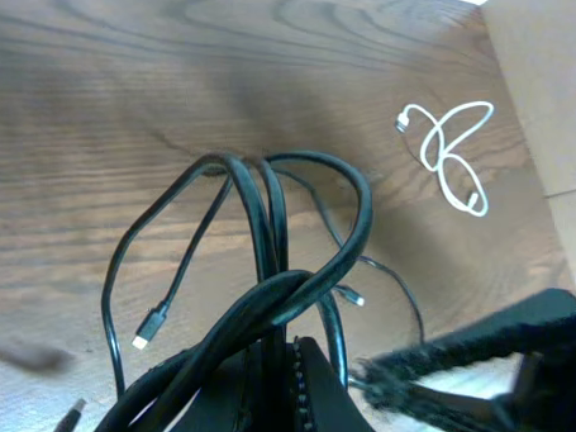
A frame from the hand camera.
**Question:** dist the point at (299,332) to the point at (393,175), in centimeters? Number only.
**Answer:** 25.7

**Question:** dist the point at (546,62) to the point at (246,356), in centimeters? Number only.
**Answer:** 89.7

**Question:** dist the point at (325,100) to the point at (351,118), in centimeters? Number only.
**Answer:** 4.3

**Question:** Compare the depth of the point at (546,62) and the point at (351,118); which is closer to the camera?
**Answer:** point at (351,118)

